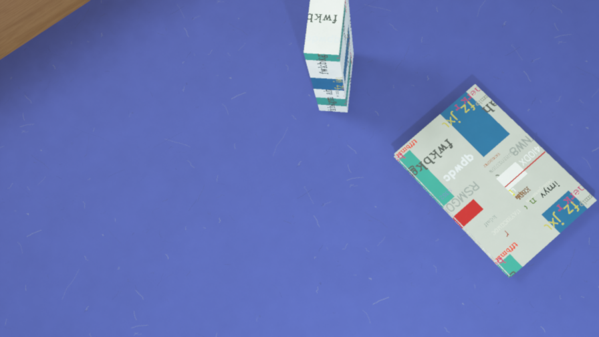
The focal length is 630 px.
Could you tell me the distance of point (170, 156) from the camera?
863 millimetres

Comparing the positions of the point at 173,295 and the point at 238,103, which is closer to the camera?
the point at 173,295

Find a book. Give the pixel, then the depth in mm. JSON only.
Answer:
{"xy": [494, 180], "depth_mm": 785}

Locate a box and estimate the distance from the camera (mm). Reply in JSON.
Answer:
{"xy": [329, 53], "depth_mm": 673}

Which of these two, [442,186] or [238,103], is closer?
[442,186]

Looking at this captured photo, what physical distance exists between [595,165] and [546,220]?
10.0 cm

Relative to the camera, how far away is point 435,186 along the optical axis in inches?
31.18

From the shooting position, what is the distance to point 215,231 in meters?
0.828

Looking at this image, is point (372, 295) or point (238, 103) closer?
point (372, 295)

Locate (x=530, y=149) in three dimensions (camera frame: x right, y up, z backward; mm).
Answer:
(291, 24, -789)

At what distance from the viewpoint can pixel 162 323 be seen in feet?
2.642

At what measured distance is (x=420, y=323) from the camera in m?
0.766

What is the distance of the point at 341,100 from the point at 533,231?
0.938ft

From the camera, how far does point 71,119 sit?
2.939ft

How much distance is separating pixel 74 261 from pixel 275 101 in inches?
13.66

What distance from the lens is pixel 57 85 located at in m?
0.912

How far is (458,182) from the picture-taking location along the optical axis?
79.0 centimetres

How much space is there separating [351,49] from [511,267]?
34.3 centimetres

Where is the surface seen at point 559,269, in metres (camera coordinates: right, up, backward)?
(0.316, -0.122, -0.762)
